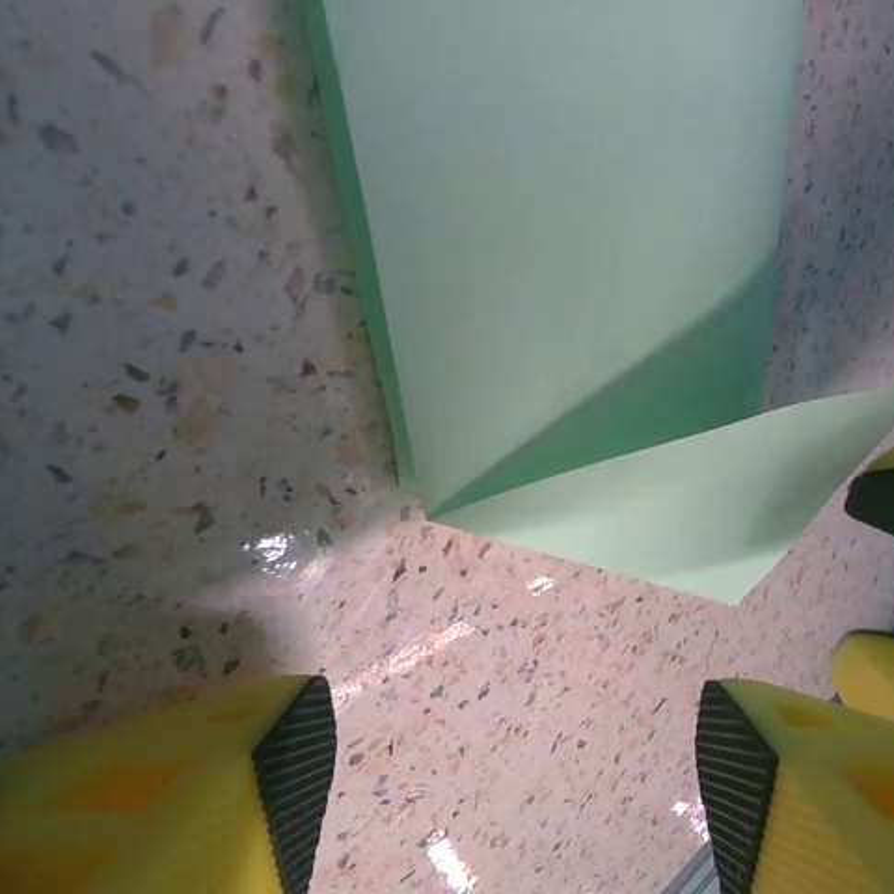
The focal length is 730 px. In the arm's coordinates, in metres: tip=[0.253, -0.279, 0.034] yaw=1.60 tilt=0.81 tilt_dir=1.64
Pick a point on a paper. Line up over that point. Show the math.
Paper: pixel (561, 168)
Where the gripper would land: (397, 626)
Error right in the picture ≈ 0.033 m
Error up in the picture ≈ 0.062 m
Picture right, in the arm's axes = (cos(yaw), sin(yaw)) = (cos(1.60), sin(1.60)) = (-0.029, 1.000)
Picture up, in the arm's axes = (-sin(yaw), cos(yaw)) = (-1.000, -0.029)
Move = error right × picture right + error up × picture up = 0.033 × (-0.029, 1.000) + 0.062 × (-1.000, -0.029) = (-0.063, 0.031) m
New position = tip + move = (0.253, -0.279) + (-0.063, 0.031) = (0.190, -0.248) m
Distance to move = √((-0.063)² + 0.031²) = 0.070 m
Lined up before moving (within 0.02 m)? 0.070 ≥ 0.02, so no
